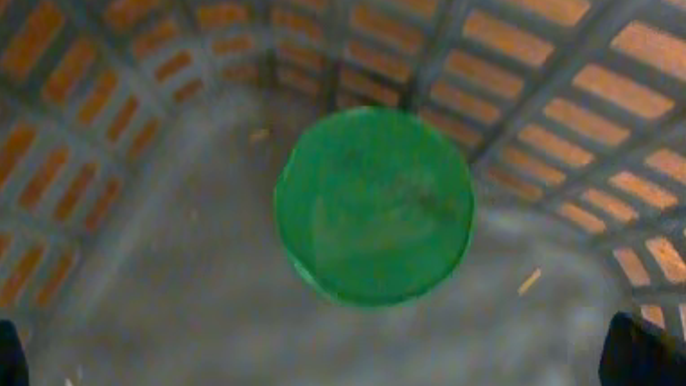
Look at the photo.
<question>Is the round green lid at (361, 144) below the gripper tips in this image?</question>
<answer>No.</answer>
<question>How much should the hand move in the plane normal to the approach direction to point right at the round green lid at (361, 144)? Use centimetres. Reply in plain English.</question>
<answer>The in-plane displacement from the gripper axis to the round green lid at (361, 144) amounts to 1.6 centimetres to the right and 2.2 centimetres down.</answer>
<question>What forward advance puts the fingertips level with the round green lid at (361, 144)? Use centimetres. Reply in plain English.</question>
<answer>Along where the gripper points, the separation between its tips and the round green lid is 12.1 centimetres.</answer>
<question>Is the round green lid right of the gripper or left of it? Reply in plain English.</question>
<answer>To reach the round green lid, the hand has to go right.</answer>
